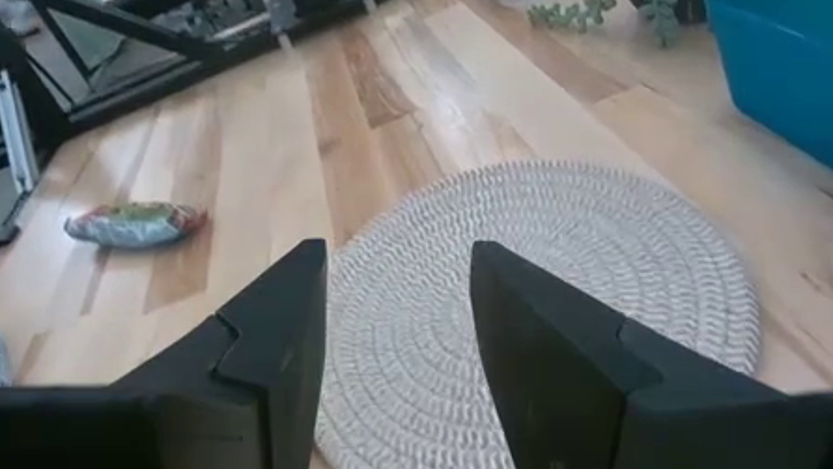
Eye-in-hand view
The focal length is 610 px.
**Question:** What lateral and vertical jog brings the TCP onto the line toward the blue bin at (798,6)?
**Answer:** 9.1 inches right and 0.8 inches up, then it's aligned.

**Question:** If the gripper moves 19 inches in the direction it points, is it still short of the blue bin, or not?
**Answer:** nope

